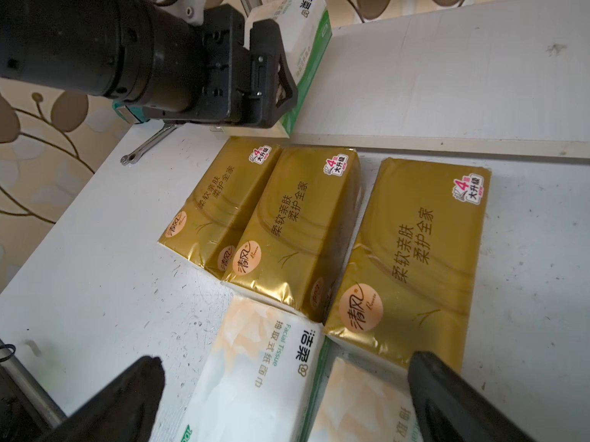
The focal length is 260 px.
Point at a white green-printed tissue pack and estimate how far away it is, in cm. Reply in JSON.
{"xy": [242, 418], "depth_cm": 18.9}
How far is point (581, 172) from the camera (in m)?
0.24
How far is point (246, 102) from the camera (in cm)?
19.9
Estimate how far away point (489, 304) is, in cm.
21.6
